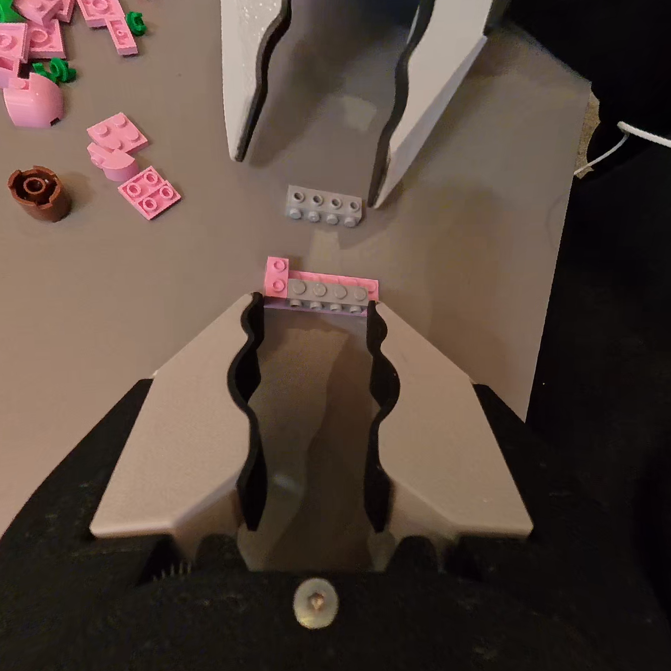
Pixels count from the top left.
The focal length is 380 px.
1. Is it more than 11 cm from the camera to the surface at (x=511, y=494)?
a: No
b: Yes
a
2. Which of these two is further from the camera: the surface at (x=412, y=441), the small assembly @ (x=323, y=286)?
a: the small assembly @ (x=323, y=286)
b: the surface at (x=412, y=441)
a
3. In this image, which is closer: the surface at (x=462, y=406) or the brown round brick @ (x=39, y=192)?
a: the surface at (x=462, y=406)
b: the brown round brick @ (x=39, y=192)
a
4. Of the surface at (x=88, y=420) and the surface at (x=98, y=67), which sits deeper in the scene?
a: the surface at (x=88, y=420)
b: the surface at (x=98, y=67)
b
